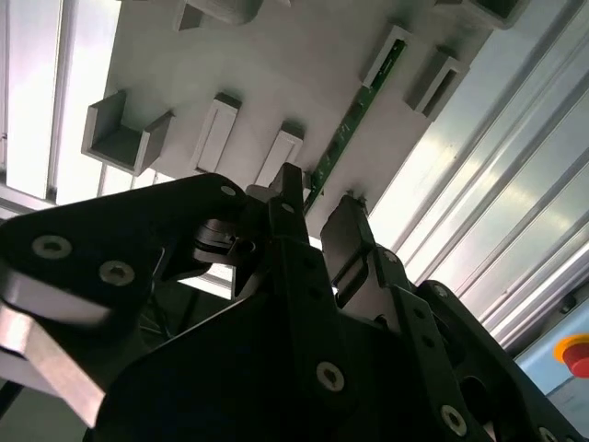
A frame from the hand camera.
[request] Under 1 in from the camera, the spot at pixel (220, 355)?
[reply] no
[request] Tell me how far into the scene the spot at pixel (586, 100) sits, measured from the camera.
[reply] 238 mm
